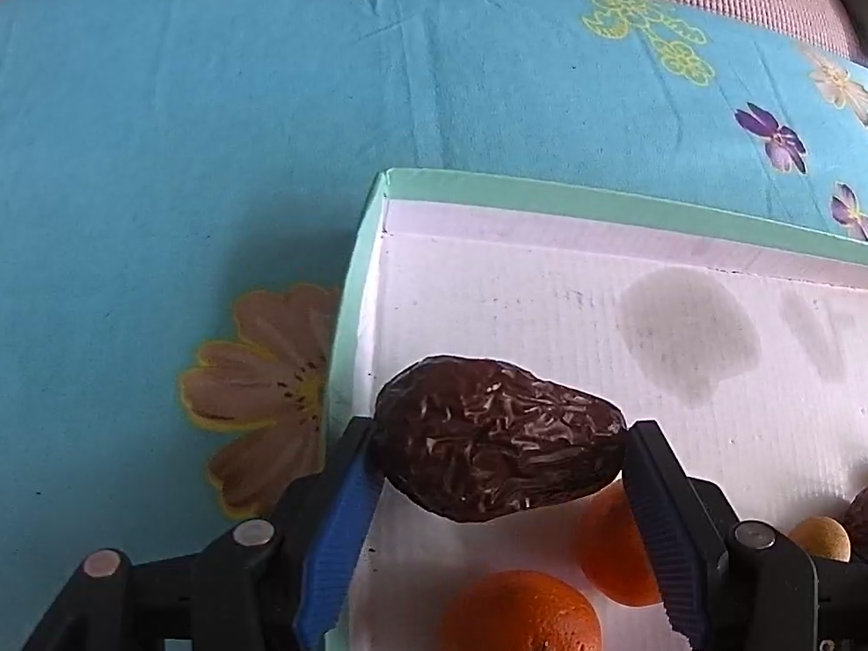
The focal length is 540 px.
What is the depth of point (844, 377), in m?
0.194
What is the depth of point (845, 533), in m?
0.138
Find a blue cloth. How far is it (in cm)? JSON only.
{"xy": [60, 193], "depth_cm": 14.0}
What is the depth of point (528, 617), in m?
0.100
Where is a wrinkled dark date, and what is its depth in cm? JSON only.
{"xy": [476, 439], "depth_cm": 10.2}
